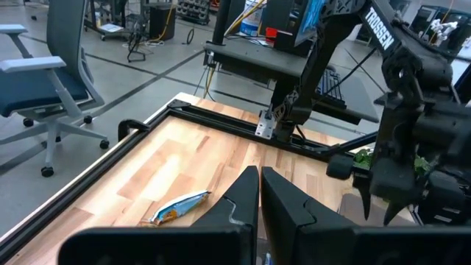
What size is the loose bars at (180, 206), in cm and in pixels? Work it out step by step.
Physical size ≈ 12.6 cm
Opposite edges: (149, 222), (209, 192)
Apparent size = sqrt((209 - 149)^2 + (222 - 192)^2) = 67 px
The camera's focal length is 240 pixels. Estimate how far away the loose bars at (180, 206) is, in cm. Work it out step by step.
Distance = focal length * physical size / apparent size = 240 * 12.6 / 67 = 45.1 cm
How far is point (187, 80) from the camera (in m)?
3.064
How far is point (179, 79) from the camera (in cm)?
305.7
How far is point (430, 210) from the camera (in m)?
0.699
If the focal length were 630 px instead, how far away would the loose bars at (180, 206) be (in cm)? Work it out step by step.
Distance = focal length * physical size / apparent size = 630 * 12.6 / 67 = 118.5 cm
